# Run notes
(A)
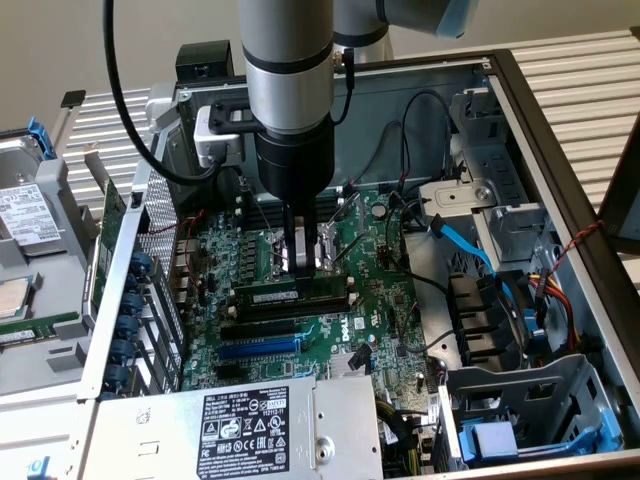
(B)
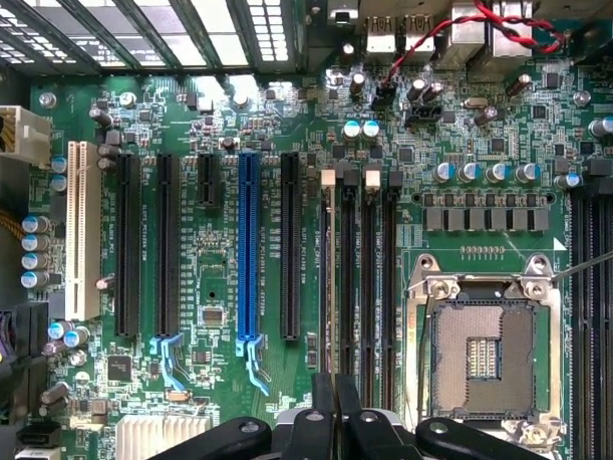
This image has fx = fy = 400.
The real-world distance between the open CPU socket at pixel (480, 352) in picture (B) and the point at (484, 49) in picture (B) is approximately 14.2 centimetres.
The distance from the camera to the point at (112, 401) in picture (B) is 19.6 centimetres.
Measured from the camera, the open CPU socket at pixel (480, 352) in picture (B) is 19.5 centimetres away.
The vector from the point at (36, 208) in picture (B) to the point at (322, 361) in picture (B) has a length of 16.6 centimetres.
